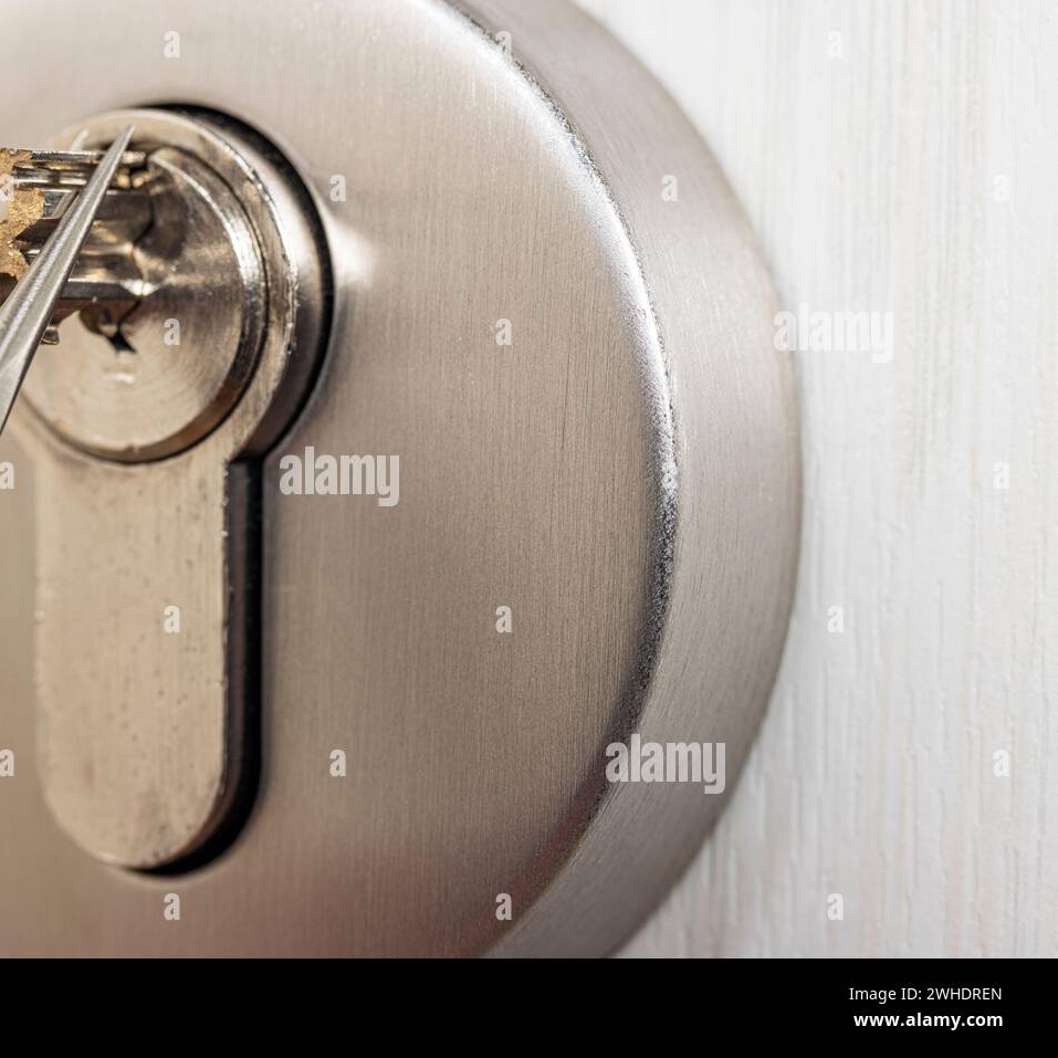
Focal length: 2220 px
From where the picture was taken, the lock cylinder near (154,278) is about 9 cm away.
